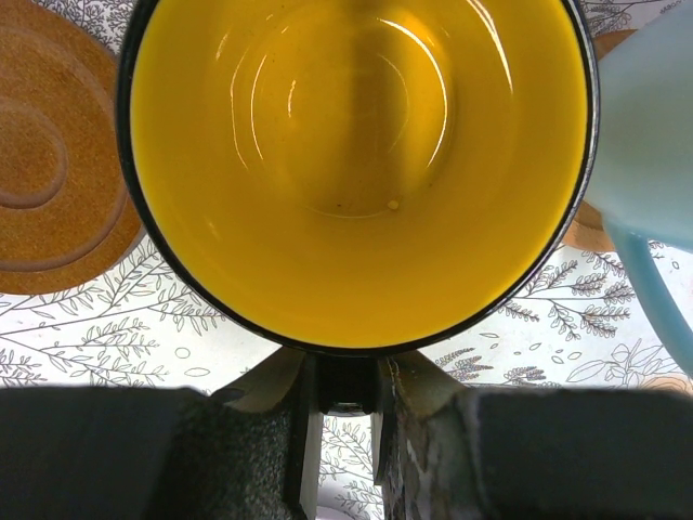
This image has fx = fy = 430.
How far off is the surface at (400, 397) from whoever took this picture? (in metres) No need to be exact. 0.07 metres
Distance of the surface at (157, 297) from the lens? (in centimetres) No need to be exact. 18 centimetres
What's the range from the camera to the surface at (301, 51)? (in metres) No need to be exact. 0.14 metres
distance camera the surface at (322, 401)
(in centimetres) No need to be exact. 10 centimetres
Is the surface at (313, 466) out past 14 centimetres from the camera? no
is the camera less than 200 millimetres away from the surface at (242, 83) yes
